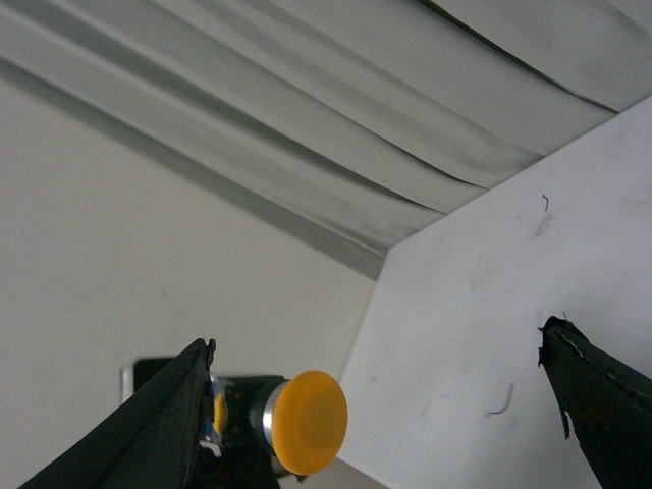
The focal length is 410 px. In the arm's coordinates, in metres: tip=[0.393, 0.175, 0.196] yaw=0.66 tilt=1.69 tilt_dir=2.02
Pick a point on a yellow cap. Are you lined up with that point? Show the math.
Yellow cap: pixel (311, 421)
Where the gripper would land if lowered vertically: right of the image
Error right in the image ≈ -0.050 m
Error up in the image ≈ 0.032 m
Image right, in the arm's axes = (cos(yaw), sin(yaw)) = (cos(0.66), sin(0.66)) = (0.790, 0.613)
Image up, in the arm's axes = (-sin(yaw), cos(yaw)) = (-0.613, 0.790)
Move = error right × image right + error up × image up = -0.050 × (0.790, 0.613) + 0.032 × (-0.613, 0.790) = (-0.059, -0.005) m
Goal = tip + move = (0.393, 0.175) + (-0.059, -0.005) = (0.334, 0.170) m
Length of the move = √((-0.059)² + (-0.005)²) = 0.059 m
Lined up (within 0.02 m)? 0.059 ≥ 0.02, so no
